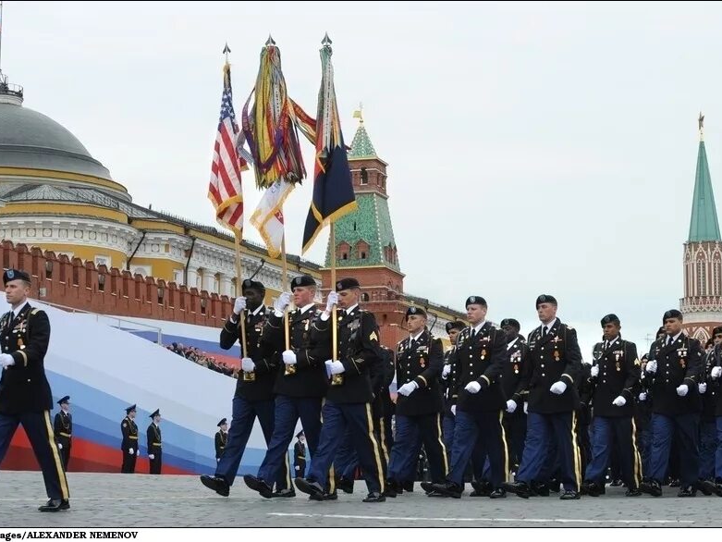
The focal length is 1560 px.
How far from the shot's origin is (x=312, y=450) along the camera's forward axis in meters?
12.0

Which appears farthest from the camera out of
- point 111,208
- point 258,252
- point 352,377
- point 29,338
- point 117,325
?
point 258,252

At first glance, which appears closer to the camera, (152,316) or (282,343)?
(282,343)

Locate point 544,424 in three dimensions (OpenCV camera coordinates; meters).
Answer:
(1.52, 1.27, 12.93)

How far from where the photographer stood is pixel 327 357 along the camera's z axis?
11.4m

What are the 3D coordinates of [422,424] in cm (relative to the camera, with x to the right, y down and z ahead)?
(52, 129, 1318)

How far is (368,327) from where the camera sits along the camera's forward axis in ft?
37.4

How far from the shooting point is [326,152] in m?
13.8

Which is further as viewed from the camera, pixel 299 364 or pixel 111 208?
pixel 111 208

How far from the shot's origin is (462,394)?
12700 millimetres

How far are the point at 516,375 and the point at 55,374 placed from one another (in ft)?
34.4

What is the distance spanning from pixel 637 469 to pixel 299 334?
4.14 m

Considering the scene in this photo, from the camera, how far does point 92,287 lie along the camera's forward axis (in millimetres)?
32269

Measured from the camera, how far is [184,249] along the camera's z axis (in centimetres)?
4389

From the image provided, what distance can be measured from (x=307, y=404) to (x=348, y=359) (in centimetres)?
50

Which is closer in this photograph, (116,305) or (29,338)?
(29,338)

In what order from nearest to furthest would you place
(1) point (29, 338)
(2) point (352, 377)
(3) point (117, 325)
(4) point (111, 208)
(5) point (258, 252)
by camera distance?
(1) point (29, 338)
(2) point (352, 377)
(3) point (117, 325)
(4) point (111, 208)
(5) point (258, 252)

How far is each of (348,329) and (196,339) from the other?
23.7 meters

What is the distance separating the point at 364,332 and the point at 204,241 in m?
34.1

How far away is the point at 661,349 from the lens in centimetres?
1401

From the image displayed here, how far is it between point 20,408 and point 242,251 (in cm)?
3874

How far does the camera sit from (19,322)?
952 centimetres

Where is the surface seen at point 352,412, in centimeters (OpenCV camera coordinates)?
(-6, 102, 1132)
